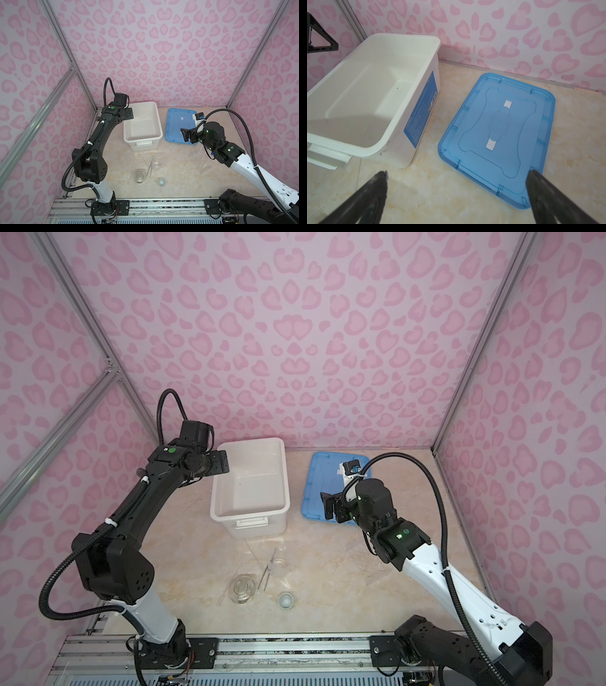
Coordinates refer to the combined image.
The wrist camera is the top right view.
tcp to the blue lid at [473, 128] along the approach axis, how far 265 millimetres
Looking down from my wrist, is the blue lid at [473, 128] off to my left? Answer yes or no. no
